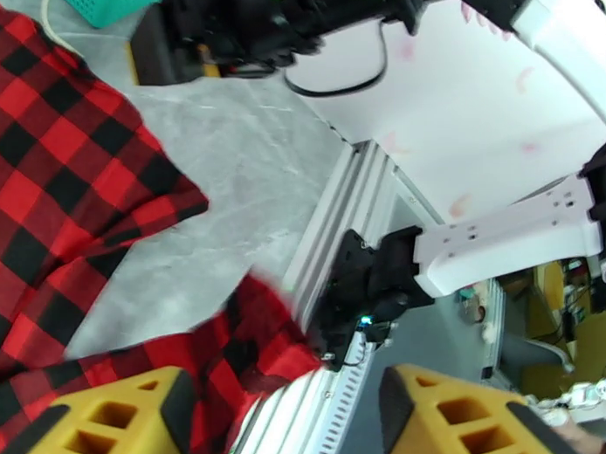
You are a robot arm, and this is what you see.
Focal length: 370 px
Prompt: If only the right half of the picture were kept, would the part of the checked cloth @ (x=61, y=179) be cropped out?
[A] yes
[B] no
Response: [A] yes

Prompt: In the picture, is moving to the checked cloth @ (x=61, y=179) from the centre a move away from or towards the left edge?
[A] away from
[B] towards
Response: [B] towards

